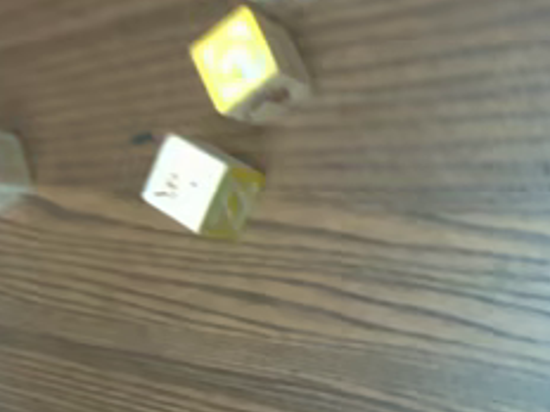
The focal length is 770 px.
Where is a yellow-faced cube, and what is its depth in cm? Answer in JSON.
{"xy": [242, 55], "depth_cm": 28.7}
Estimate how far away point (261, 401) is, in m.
0.322
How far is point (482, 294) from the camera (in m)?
0.280
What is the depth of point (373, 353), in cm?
29.9
